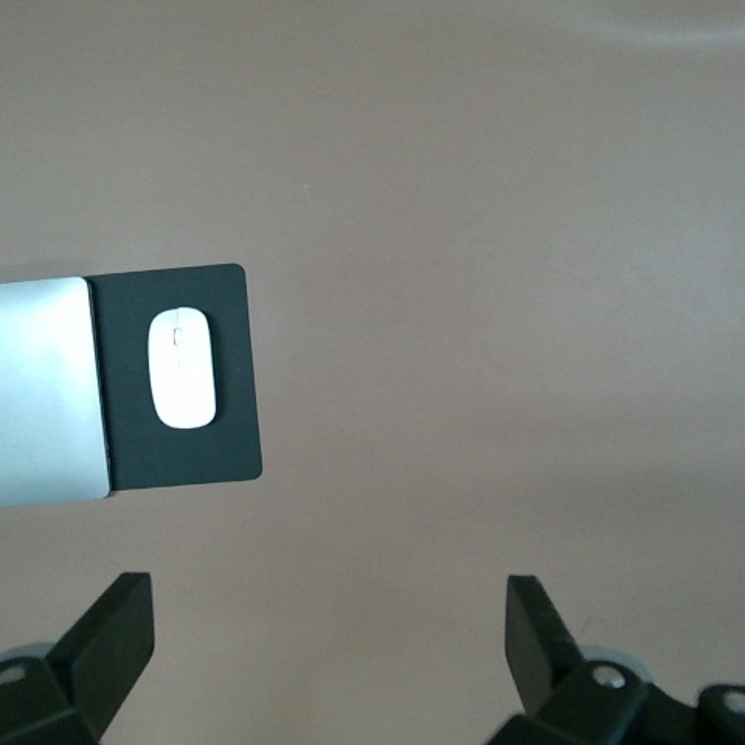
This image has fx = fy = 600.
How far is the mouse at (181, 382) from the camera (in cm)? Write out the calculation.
Physical size: about 11.4 cm
Edge pixels: (175, 308), (186, 428)
Size in the image = sqrt((186 - 175)^2 + (428 - 308)^2) = 121 px
Distance = focal length * physical size / size in the image = 600 * 11.4 / 121 = 56.5 cm
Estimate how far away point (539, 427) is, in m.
0.582
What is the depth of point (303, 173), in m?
0.568
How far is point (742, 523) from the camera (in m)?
0.588
